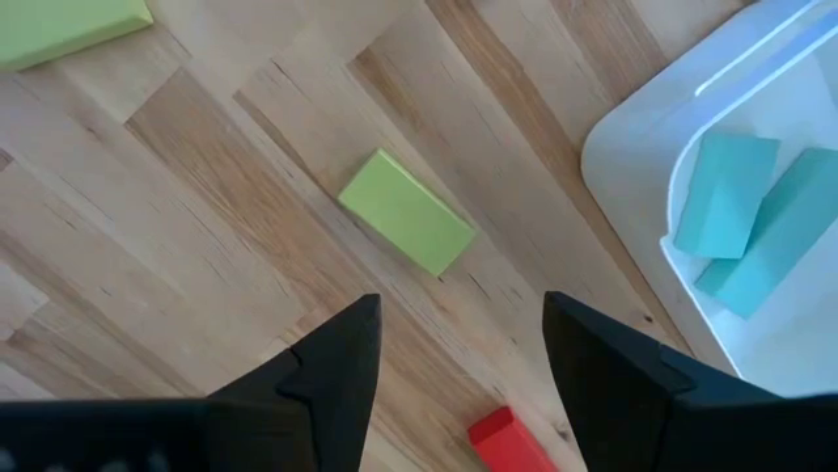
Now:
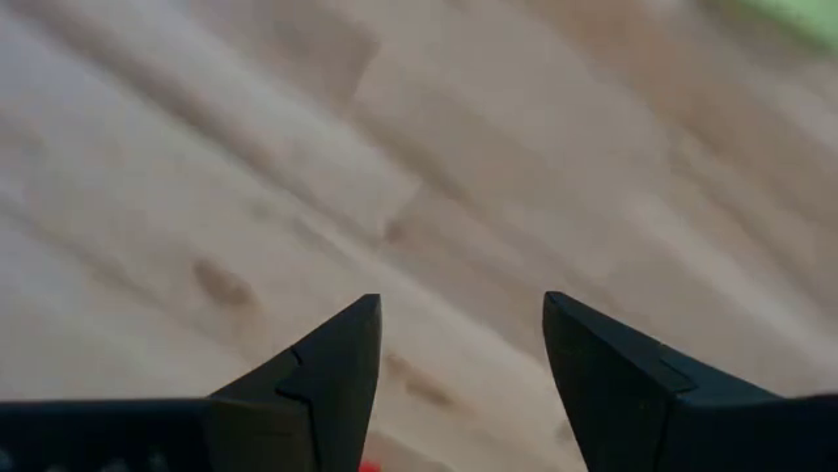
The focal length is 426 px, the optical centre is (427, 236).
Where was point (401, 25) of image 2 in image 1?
[34, 149]
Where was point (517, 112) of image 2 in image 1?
[159, 255]
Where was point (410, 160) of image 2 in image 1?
[40, 277]
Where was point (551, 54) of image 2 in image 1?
[196, 212]
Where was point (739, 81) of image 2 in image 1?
[366, 270]
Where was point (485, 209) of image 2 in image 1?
[122, 334]
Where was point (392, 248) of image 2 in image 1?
[14, 355]
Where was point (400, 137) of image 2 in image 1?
[29, 253]
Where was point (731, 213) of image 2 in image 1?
hidden
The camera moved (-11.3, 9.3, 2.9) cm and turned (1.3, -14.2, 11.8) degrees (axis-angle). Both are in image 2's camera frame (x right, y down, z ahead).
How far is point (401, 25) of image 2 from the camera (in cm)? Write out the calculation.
Match in image 1: (34, 149)
Lens distortion: small
Without the rotation = (34, 149) rotated by (-1.3, 14.2, -11.8) degrees = (189, 231)
Disparity in x = 189 - 401 = -212 px
Pixels from centre = 189 - 427 = -238 px
Depth = (focal length * move right - pixels from centre * move ahead) / disparity = (426 * (-11.3) - (-238) * 2.9) / (-212) = (-4813.8 - (-690.2)) / (-212) = -4123.6 / (-212) = 19.5 cm
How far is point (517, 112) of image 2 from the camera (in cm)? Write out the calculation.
Match in image 1: (159, 255)
Lens distortion: small
Without the rotation = (159, 255) rotated by (-1.3, 14.2, -11.8) degrees = (297, 301)
Disparity in x = 297 - 517 = -220 px
Pixels from centre = 297 - 427 = -130 px
Depth = (focal length * move right - pixels from centre * move ahead) / disparity = (426 * (-11.3) - (-130) * 2.9) / (-220) = (-4813.8 - (-377)) / (-220) = -4436.8 / (-220) = 20.2 cm
